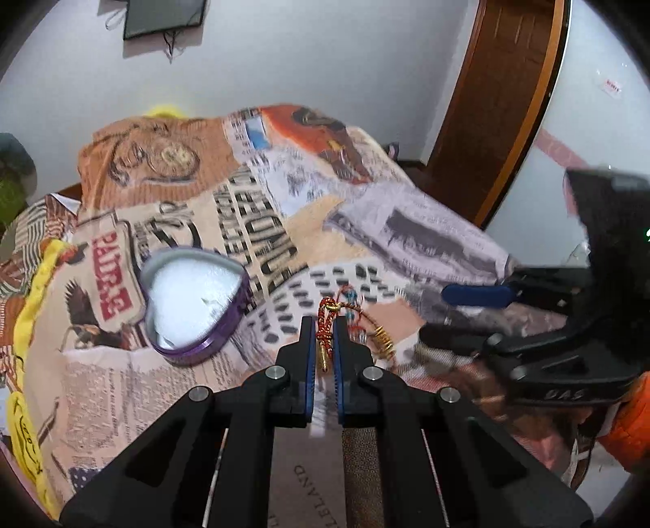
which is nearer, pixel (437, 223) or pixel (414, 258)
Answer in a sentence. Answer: Pixel (414, 258) is nearer the lens.
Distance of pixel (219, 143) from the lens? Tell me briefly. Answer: Approximately 555 mm.
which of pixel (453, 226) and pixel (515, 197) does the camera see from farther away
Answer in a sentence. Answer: I think pixel (515, 197).
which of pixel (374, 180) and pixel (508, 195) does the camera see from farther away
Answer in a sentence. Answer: I'd go with pixel (508, 195).
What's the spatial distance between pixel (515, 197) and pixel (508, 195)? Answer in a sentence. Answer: The distance is about 48 mm.
